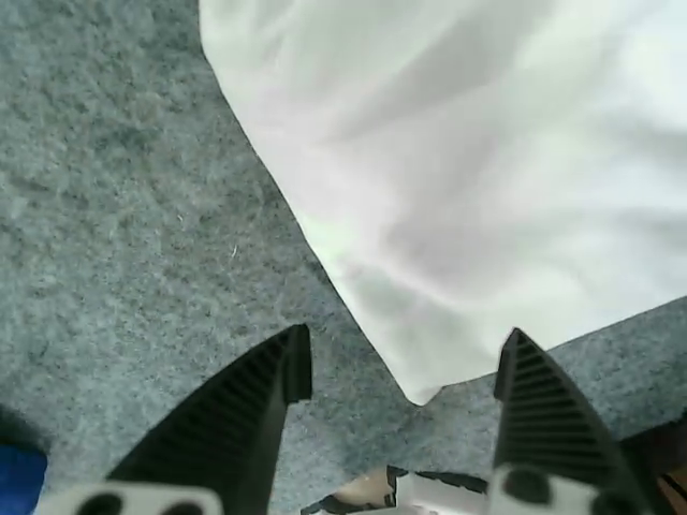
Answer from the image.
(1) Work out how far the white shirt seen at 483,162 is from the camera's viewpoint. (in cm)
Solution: 17
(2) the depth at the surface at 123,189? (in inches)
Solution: 6
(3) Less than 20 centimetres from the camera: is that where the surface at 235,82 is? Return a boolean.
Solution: true
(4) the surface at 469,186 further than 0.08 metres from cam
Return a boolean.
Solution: true
